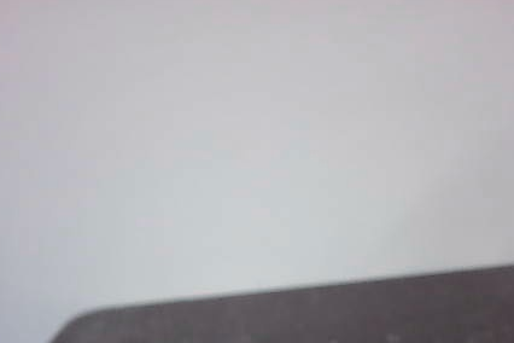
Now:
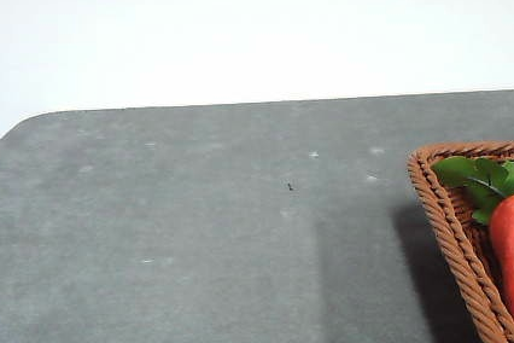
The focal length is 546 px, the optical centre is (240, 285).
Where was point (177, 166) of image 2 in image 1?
out of view
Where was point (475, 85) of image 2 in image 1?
[478, 262]
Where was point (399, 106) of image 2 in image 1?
[410, 289]
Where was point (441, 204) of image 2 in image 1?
out of view
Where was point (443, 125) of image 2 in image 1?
[452, 307]
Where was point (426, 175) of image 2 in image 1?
out of view
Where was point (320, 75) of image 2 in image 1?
[334, 264]
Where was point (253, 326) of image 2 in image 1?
out of view
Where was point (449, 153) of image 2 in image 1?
out of view
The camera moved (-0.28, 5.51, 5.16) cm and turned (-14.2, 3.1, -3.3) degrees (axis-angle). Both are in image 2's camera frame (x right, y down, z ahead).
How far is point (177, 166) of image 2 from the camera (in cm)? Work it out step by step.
Same point in image 1: out of view, so can't triangulate
Depth by eye ≈ 56.3 cm
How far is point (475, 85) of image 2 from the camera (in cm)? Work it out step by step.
Same point in image 1: (478, 262)
Lens distortion: small
Without the rotation = (478, 262) rotated by (14.2, -3.1, 3.3) degrees = (457, 138)
Disparity in y = 138 - 85 = 53 px
Pixels from centre = 138 - 285 = -147 px
Depth = (focal length * move down - pixels from centre * move ahead) / disparity = (546 * 5.51 - (-147) * 5.16) / 53 = (3008.46 - (-758.52)) / 53 = 3766.98 / 53 = 71.1 cm
